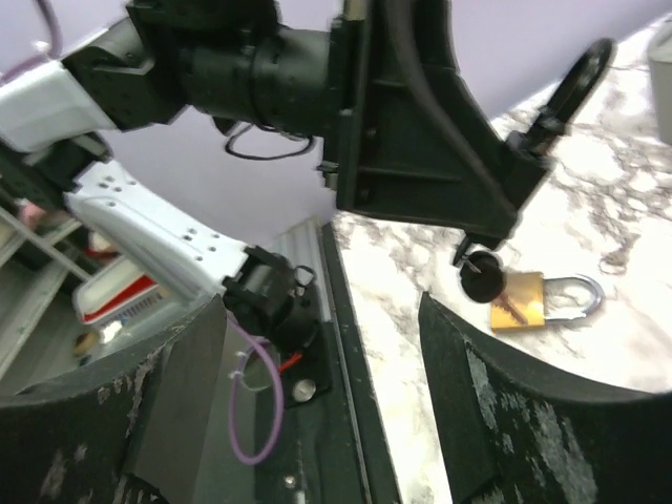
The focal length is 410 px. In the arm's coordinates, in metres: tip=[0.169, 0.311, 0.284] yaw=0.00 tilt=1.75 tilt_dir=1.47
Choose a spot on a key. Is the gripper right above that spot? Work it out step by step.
Key: at (482, 276)
Going straight down, the gripper lands: below the picture
Error right in the picture ≈ 0.053 m
Error up in the picture ≈ 0.070 m
Picture right, in the arm's axes = (cos(yaw), sin(yaw)) = (cos(0.00), sin(0.00)) = (1.000, 0.000)
Picture up, in the arm's axes = (-sin(yaw), cos(yaw)) = (0.000, 1.000)
Move = error right × picture right + error up × picture up = 0.053 × (1.000, 0.000) + 0.070 × (0.000, 1.000) = (0.053, 0.070) m
New position = tip + move = (0.169, 0.311) + (0.053, 0.070) = (0.222, 0.381) m
Length of the move = √(0.053² + 0.070²) = 0.088 m
Lined up (within 0.02 m)? 0.088 ≥ 0.02, so no
